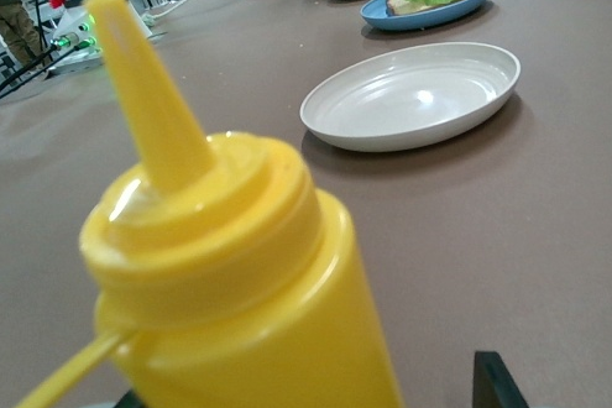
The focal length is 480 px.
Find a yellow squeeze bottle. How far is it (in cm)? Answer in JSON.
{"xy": [224, 263], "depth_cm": 6.6}
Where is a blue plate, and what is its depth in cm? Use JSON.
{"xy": [422, 20], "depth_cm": 63.5}
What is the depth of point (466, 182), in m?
0.324
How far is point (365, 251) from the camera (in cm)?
28.8
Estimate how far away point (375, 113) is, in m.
0.438
